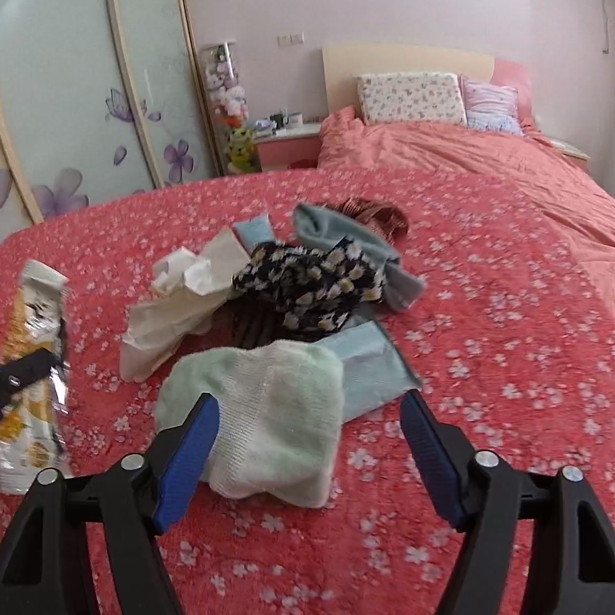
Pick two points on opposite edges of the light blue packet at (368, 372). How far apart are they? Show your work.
True span ≈ 4.7 cm
Edges: (347, 327), (383, 405)
Span in the image = sqrt((383 - 347)^2 + (405 - 327)^2) = 86 px
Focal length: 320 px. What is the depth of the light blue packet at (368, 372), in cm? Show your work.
Depth = focal length * true span / span in the image = 320 * 4.7 / 86 = 17.5 cm
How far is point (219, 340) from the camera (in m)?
0.21
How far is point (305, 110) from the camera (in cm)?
183.5
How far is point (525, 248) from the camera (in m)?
0.25
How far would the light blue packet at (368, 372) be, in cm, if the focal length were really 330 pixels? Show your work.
Depth = focal length * true span / span in the image = 330 * 4.7 / 86 = 18.0 cm
